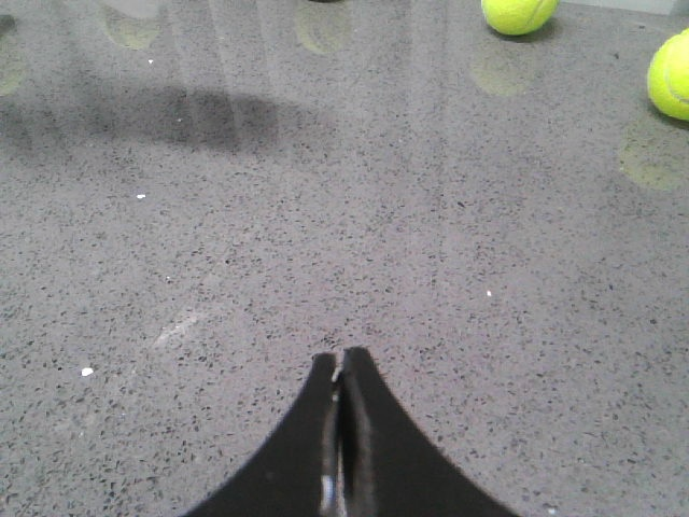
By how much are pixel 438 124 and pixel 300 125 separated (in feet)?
0.347

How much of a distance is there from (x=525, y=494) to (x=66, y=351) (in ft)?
0.738

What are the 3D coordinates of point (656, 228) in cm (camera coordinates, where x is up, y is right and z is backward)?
(1.0, 19.1, -32.4)

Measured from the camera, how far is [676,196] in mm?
345

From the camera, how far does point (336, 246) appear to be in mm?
318

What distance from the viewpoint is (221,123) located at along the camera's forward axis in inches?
16.27

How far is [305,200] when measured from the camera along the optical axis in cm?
34.7

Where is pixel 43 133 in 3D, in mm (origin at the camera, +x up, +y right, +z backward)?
(86, -226, -407)

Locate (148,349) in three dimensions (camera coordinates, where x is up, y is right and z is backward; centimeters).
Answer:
(-5.2, -9.8, -26.9)

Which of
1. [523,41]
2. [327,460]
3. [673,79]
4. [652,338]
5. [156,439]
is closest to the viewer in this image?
[327,460]

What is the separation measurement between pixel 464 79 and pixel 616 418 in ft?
1.010

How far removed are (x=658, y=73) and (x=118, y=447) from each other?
42.4 centimetres

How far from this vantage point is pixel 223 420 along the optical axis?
24.2cm

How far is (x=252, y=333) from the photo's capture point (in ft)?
0.903

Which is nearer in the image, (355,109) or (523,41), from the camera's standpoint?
(355,109)

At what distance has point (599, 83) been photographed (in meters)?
0.446

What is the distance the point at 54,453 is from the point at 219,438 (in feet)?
0.233

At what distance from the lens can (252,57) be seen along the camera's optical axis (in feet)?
1.604

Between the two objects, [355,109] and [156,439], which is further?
[355,109]

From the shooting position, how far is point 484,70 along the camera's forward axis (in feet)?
1.526

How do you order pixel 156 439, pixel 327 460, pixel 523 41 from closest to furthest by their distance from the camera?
pixel 327 460, pixel 156 439, pixel 523 41

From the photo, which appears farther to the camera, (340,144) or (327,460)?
(340,144)

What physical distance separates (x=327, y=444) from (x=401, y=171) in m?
0.304
